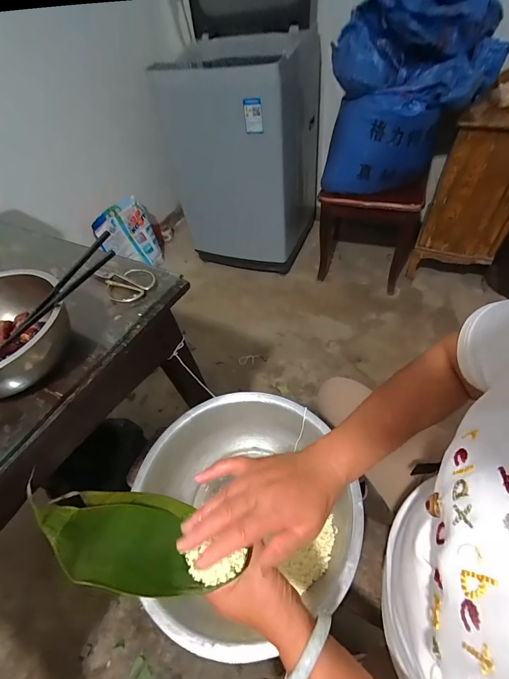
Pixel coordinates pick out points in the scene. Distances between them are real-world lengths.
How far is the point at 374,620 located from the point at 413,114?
1.27m

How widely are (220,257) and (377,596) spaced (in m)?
1.62

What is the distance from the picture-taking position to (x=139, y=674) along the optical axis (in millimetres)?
793

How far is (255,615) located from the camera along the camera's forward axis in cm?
31.6

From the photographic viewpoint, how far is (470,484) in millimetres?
244

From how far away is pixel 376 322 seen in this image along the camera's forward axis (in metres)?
1.34

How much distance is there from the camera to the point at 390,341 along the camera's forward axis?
51.53 inches

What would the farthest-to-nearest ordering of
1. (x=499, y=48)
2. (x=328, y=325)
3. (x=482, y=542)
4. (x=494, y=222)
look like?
(x=328, y=325)
(x=494, y=222)
(x=499, y=48)
(x=482, y=542)

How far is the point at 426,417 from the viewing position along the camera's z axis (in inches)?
14.71

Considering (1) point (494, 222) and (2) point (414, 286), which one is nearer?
(1) point (494, 222)

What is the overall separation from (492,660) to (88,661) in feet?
3.48

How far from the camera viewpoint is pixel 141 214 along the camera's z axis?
179.2 centimetres

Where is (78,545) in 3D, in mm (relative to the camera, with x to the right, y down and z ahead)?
(-156, 182, 282)

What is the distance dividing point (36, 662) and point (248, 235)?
1.66m

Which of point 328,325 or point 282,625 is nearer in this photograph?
point 282,625

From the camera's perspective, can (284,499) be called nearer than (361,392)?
Yes

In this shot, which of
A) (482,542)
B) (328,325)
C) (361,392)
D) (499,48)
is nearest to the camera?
(482,542)

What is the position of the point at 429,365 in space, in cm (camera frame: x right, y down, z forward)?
(20.7, 3.1, 37.9)

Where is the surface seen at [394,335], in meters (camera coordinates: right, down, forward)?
(0.577, -0.017, 1.313)

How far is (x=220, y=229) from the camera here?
1670 millimetres

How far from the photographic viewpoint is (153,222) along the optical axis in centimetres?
206.2

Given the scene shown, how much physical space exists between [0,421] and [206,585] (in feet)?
1.01

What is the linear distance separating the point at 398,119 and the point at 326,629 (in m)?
1.27
